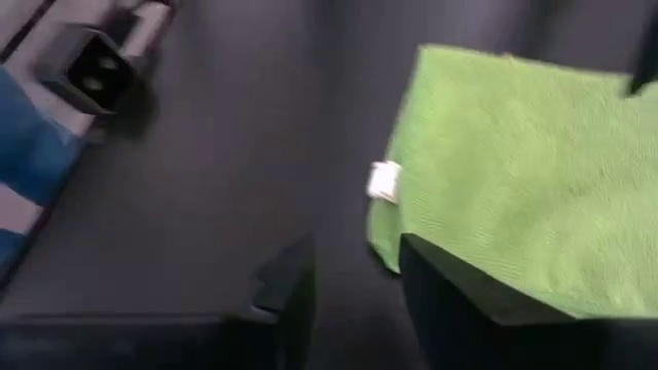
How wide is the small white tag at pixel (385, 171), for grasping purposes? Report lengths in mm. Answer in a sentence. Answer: For the small white tag at pixel (385, 171), the width is 17mm.
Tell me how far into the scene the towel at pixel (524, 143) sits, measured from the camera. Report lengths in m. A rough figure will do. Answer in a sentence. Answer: In this image, the depth of the towel at pixel (524, 143) is roughly 0.20m.
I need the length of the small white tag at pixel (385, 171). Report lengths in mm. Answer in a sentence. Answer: Measured end to end, the small white tag at pixel (385, 171) is approximately 24mm.
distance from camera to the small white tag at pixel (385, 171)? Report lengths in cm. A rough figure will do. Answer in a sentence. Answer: The camera sees the small white tag at pixel (385, 171) at a depth of 20cm.
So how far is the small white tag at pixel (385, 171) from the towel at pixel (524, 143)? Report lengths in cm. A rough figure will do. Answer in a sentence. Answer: The distance separating the small white tag at pixel (385, 171) and the towel at pixel (524, 143) is roughly 8cm.
